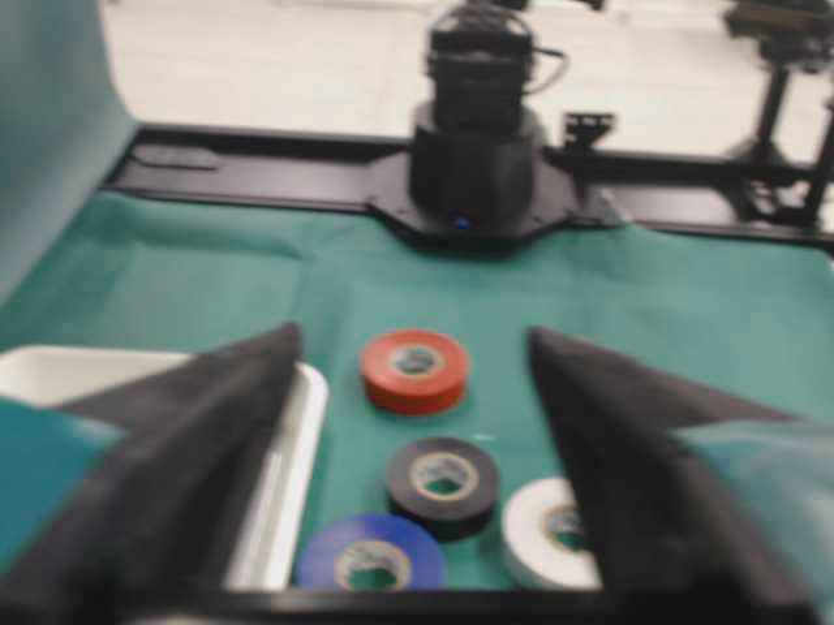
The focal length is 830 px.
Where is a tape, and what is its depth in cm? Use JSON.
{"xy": [362, 546], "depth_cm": 44.2}
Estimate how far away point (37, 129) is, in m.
0.757
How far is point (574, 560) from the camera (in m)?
0.435
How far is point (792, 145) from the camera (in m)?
2.477
